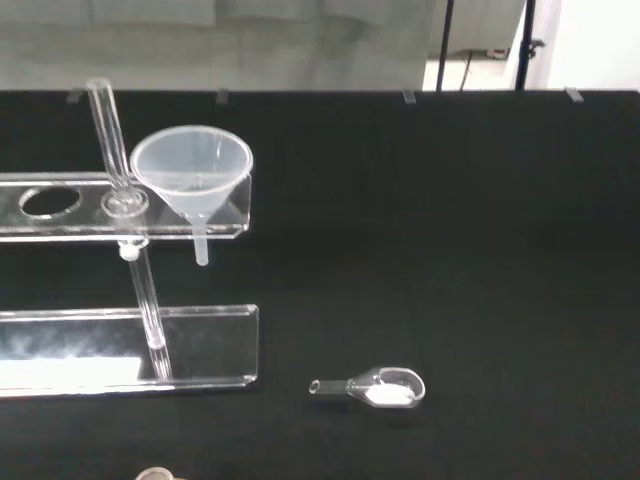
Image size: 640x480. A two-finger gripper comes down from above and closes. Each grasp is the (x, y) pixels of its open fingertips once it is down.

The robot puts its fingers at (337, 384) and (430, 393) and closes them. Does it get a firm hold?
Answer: Yes

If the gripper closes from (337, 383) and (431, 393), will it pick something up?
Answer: Yes

